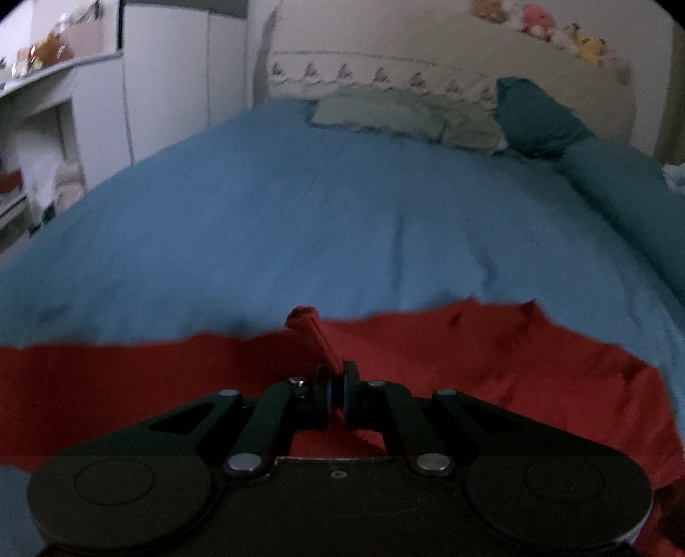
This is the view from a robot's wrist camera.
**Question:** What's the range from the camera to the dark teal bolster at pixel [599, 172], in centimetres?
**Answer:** 65.4 cm.

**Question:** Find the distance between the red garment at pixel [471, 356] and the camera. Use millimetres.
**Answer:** The camera is 270 mm from the red garment at pixel [471, 356].

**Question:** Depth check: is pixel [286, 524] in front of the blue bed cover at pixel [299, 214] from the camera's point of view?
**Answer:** Yes.

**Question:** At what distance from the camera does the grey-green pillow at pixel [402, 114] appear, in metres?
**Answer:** 0.913 m or so.

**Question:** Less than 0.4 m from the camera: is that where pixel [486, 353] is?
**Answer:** Yes.

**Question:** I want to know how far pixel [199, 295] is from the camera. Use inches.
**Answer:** Estimated at 12.7 in.

